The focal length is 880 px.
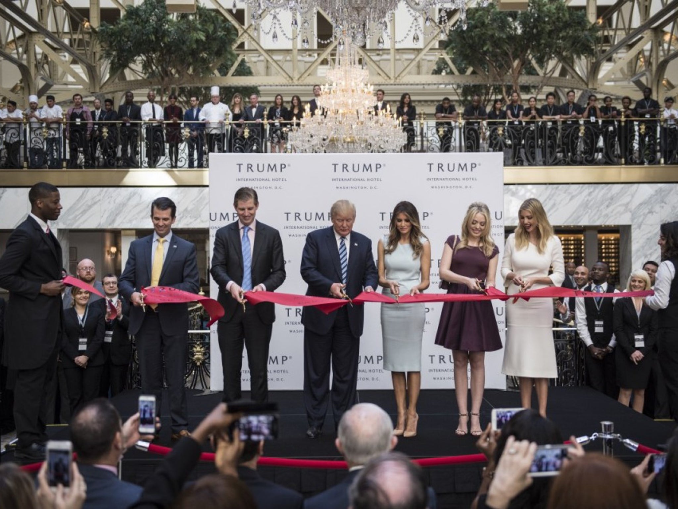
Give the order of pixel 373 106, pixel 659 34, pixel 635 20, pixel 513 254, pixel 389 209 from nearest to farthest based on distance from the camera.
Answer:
1. pixel 513 254
2. pixel 389 209
3. pixel 373 106
4. pixel 659 34
5. pixel 635 20

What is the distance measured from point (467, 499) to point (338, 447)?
95.2 inches

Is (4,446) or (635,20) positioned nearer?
(4,446)

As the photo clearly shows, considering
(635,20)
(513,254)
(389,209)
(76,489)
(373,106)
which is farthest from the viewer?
(635,20)

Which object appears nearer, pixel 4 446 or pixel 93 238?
pixel 4 446

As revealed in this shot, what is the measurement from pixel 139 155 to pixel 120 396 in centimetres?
837

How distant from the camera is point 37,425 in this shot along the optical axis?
221 inches

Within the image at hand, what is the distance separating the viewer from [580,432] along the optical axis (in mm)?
6328

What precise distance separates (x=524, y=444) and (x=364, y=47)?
69.6ft

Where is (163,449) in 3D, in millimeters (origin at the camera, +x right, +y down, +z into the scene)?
(-1022, 1129, 5137)

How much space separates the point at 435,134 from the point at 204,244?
9.50 meters

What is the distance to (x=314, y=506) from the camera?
10.1 ft

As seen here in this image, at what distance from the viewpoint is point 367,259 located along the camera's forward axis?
20.7ft

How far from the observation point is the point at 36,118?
15633 mm

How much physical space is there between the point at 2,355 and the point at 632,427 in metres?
5.07

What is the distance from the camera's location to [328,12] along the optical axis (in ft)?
36.9

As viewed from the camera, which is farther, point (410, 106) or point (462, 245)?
point (410, 106)

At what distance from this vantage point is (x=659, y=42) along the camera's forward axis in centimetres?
1911

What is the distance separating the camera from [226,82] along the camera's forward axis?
20266 millimetres

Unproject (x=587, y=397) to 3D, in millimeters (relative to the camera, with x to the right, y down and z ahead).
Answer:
(2259, 1300, 8031)

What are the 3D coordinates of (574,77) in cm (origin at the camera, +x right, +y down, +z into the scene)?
(539, -404, 2025)

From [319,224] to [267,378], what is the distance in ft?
4.86

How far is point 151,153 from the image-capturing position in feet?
51.2
